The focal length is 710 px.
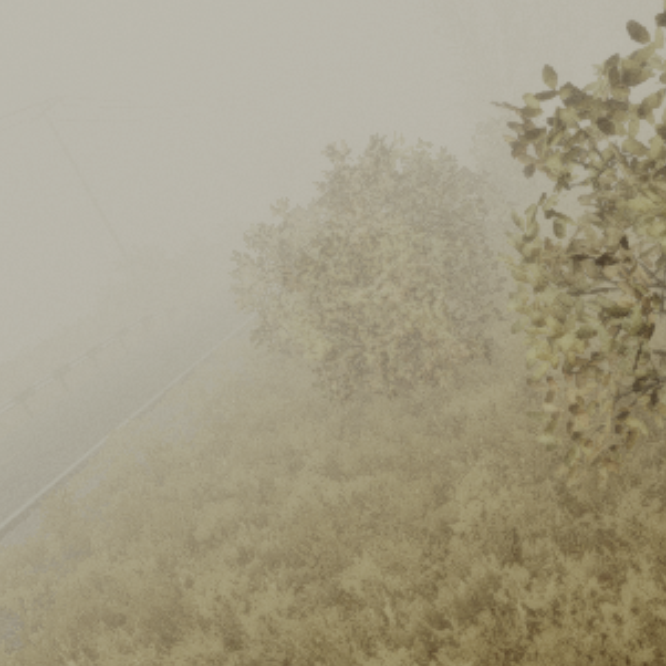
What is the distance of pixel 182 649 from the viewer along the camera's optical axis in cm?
583

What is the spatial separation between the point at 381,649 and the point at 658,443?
3276 millimetres

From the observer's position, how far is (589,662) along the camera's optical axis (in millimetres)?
4220

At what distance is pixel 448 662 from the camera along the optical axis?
4.39m

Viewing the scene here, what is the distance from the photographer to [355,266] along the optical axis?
33.8 ft

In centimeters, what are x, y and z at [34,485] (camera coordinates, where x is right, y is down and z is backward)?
(-620, 323, -1440)

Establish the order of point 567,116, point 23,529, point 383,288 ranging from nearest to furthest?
1. point 567,116
2. point 383,288
3. point 23,529

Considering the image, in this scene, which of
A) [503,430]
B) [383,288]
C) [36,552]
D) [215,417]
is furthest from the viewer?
[215,417]

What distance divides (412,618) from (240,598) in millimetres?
2314

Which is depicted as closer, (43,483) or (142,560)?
(142,560)

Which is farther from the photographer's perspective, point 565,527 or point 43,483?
point 43,483

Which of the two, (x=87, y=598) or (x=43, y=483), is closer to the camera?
(x=87, y=598)

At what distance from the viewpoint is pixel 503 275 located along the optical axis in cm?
1387

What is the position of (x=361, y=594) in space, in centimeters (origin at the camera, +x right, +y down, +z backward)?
(24, 225, -584)

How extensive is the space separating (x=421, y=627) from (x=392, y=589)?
1.57 ft

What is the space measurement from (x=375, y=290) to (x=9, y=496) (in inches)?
372

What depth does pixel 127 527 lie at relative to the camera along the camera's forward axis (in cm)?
968

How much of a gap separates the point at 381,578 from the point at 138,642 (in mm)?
2842

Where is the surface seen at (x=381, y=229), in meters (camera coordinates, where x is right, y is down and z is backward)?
(0.69, -1.41, -10.27)

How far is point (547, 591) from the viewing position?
15.7 feet

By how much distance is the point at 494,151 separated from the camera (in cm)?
2097

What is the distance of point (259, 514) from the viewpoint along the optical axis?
8973 millimetres
